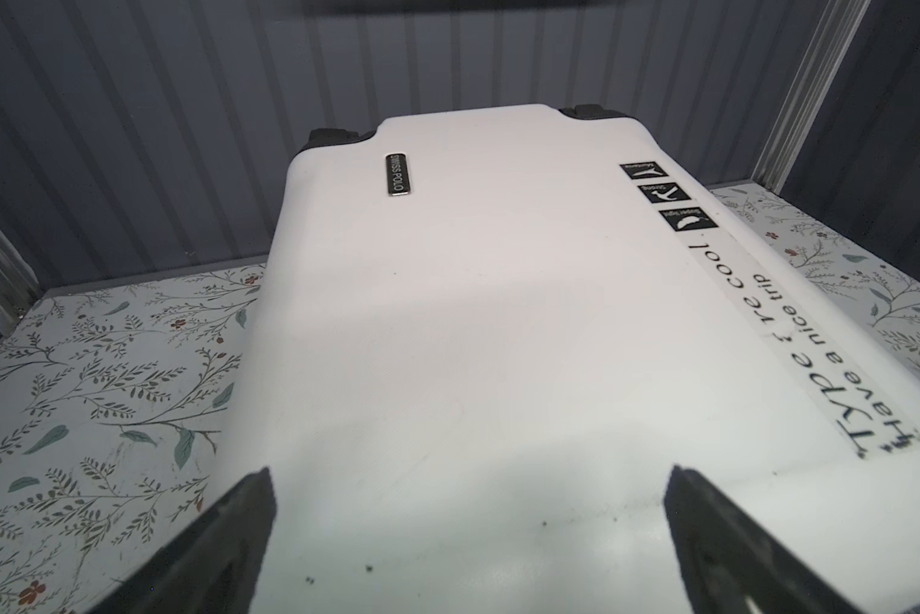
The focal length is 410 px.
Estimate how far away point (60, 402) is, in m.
0.405
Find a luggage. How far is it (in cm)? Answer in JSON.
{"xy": [530, 330], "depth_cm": 17.9}
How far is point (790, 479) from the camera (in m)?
0.133
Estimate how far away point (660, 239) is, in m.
0.224
